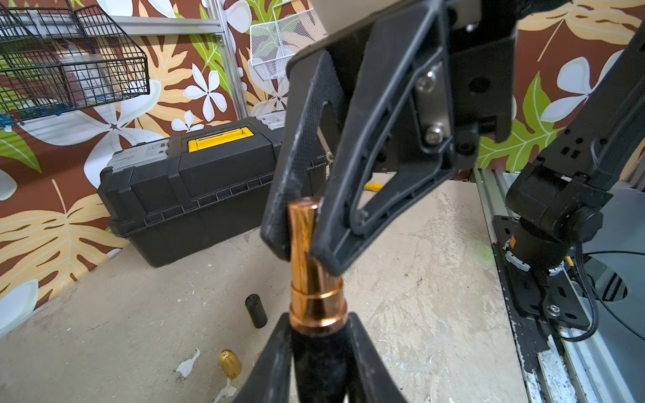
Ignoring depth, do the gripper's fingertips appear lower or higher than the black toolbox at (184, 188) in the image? The gripper's fingertips are lower in the image.
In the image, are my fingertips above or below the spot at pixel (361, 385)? In the image, the fingertips are above the spot at pixel (361, 385).
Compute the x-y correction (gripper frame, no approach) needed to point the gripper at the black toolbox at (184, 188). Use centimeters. The in-plane displacement from the gripper axis to the black toolbox at (184, 188) amounts to 23.3cm to the left and 7.4cm down.
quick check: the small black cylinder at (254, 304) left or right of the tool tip Going by the photo, left.
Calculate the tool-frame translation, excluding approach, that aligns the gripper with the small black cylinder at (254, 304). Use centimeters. Move the gripper 8.9cm to the left and 16.9cm down.
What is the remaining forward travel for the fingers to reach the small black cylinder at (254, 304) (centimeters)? Something like 14.8cm.
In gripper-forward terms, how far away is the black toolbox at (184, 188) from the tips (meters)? Roughly 0.293m ahead of the tips.
